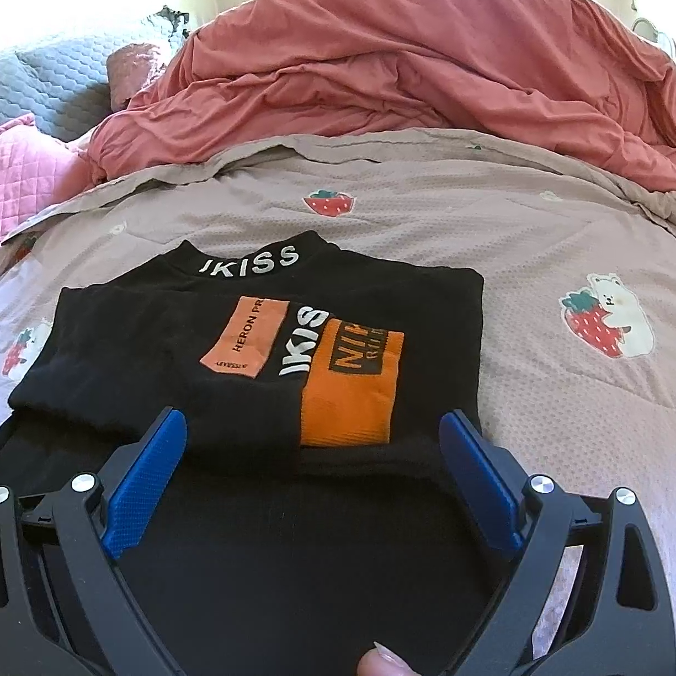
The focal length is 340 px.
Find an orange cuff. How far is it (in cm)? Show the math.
Position in the image: (352, 389)
Edge pixels: (306, 380), (395, 393)
Apparent size = √((395 - 306)² + (393 - 380)²) = 90 px
True size ≈ 5.2 cm
Distance from the camera = focal length · true size / apparent size = 340 · 5.2 / 90 = 19.6 cm
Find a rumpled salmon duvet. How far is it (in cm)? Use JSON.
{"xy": [426, 69], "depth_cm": 38.2}
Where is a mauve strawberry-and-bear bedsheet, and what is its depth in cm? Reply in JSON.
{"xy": [564, 224], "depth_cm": 28.2}
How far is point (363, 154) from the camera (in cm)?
42.7
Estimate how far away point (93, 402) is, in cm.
19.1
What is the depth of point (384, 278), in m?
0.26
